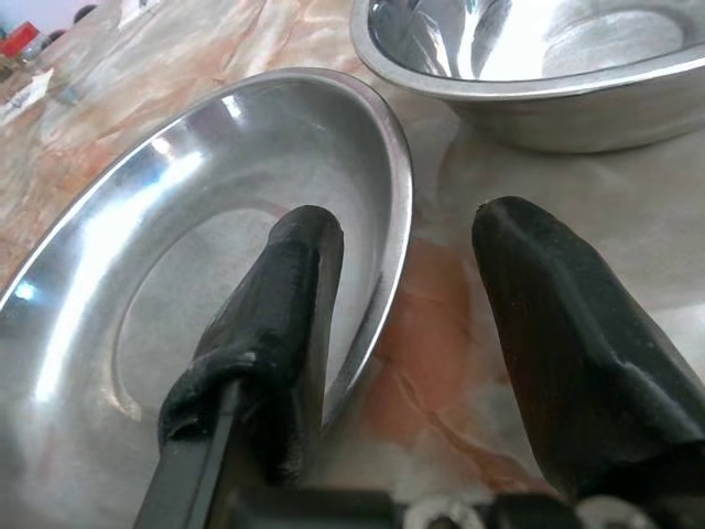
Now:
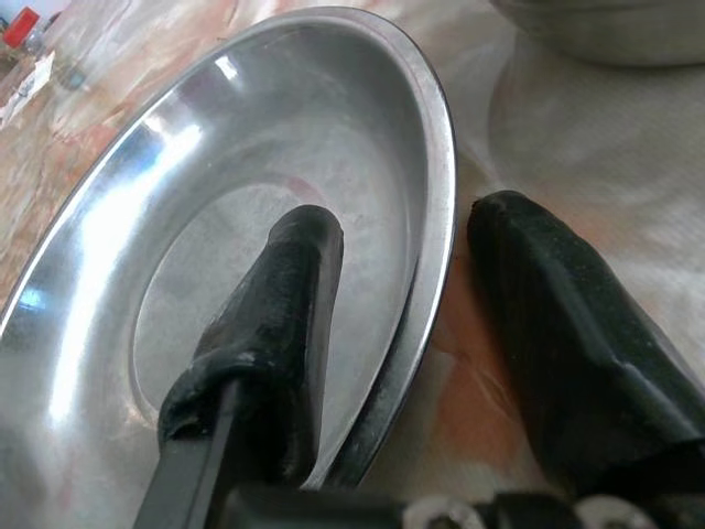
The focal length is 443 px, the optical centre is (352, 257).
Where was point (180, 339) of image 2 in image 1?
[162, 338]
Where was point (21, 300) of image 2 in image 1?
[15, 292]
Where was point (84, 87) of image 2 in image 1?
[81, 106]
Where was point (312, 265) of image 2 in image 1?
on the gripper
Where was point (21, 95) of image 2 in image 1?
[14, 105]
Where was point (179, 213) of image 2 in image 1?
[169, 229]
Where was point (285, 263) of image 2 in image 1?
on the gripper
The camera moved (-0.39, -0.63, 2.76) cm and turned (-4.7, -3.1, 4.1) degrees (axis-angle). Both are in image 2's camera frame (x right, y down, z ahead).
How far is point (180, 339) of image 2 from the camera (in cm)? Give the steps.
In image 1: (162, 338)
Lens distortion: small
Without the rotation = (162, 338) rotated by (4.7, 3.1, -4.1) degrees = (197, 312)
Shift in y = 312 - 339 = -27 px
Pixels from centre = 312 - 257 = 55 px
Depth = (focal length × move down - pixels from centre × move ahead) / shift = (443 × (-0.63) - 55 × 2.76) / (-27) = (-279.09 - 151.8) / (-27) = -430.89 / (-27) = 16.0 cm
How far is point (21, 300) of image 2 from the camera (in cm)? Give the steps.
In image 1: (15, 292)
Lens distortion: small
Without the rotation = (15, 292) rotated by (4.7, 3.1, -4.1) degrees = (55, 277)
Shift in x = 55 - 21 = 34 px
Pixels from centre = 55 - 352 = -297 px
Depth = (focal length × move right - pixels from centre × move ahead) / shift = (443 × (-0.39) - (-297) × 2.76) / 34 = (-172.77 - (-819.72)) / 34 = 646.95 / 34 = 19.0 cm
